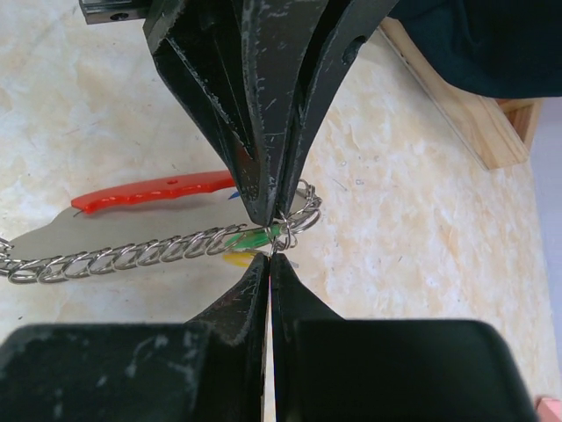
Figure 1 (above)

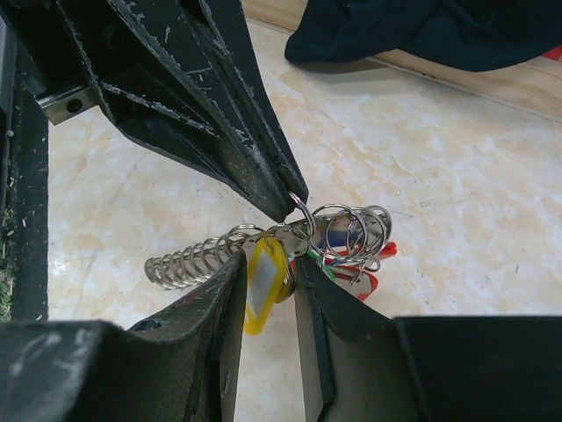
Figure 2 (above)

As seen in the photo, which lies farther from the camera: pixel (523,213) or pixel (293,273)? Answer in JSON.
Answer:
{"result": "pixel (523,213)"}
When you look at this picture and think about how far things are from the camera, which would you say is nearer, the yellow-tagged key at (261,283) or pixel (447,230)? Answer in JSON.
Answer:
{"result": "yellow-tagged key at (261,283)"}
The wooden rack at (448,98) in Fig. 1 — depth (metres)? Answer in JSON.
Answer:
{"result_m": 0.40}
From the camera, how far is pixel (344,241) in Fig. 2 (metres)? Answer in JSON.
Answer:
{"result_m": 0.16}
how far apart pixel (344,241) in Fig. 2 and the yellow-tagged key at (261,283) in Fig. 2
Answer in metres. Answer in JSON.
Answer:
{"result_m": 0.04}
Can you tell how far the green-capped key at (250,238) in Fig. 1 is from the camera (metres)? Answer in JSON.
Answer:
{"result_m": 0.15}
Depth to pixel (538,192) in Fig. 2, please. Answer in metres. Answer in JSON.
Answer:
{"result_m": 0.33}
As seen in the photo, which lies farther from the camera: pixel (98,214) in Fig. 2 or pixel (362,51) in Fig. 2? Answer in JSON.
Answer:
{"result": "pixel (362,51) in Fig. 2"}
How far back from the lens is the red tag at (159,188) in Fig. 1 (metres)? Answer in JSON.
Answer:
{"result_m": 0.21}
